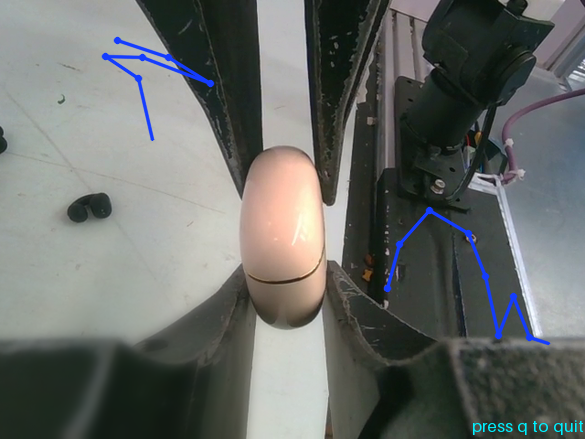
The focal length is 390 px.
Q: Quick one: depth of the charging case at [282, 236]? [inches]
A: 4
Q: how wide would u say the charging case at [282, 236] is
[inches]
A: 1
